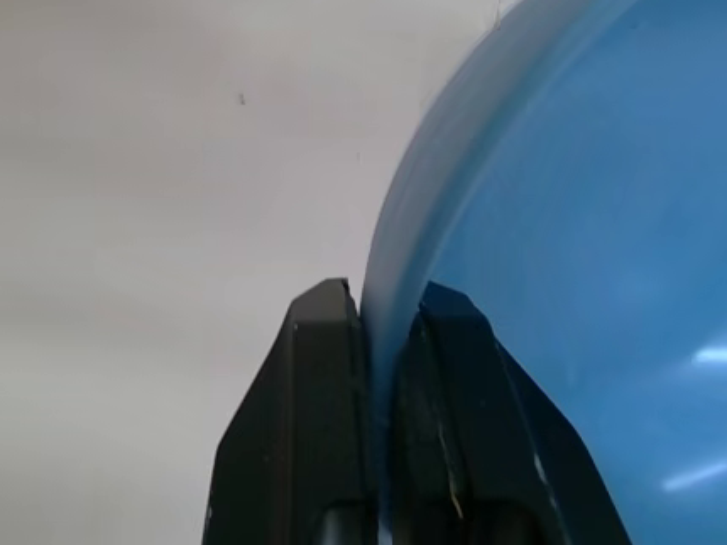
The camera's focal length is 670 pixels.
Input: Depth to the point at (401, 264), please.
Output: around 2.9 inches
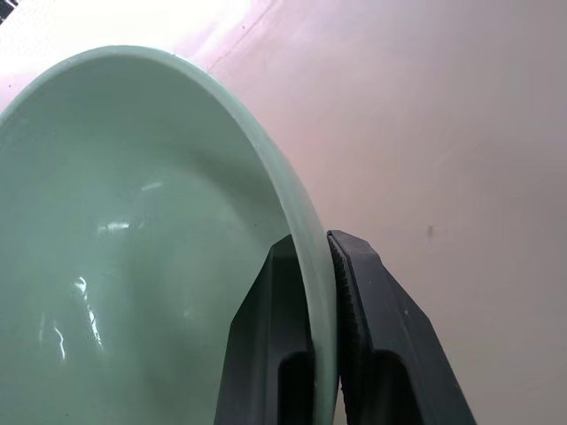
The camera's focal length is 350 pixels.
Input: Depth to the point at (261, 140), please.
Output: around 2.7 inches
